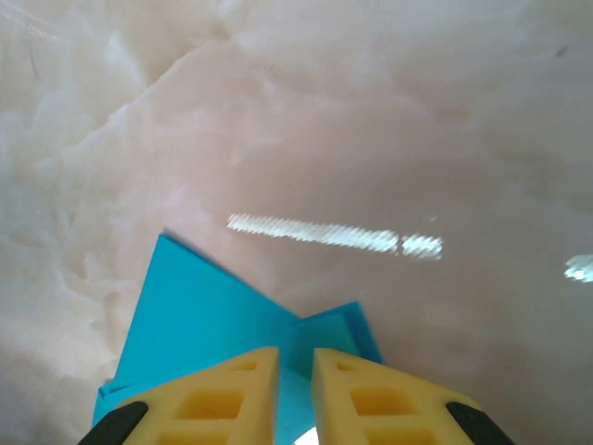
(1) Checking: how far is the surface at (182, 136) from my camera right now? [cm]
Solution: approximately 11.1 cm
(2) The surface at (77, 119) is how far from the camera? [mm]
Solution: approximately 131 mm
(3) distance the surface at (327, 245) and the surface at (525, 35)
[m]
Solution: approximately 0.061 m
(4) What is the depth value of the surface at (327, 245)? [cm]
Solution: approximately 9.3 cm
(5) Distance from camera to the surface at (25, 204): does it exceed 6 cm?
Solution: yes
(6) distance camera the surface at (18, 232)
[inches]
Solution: approximately 5.9 in
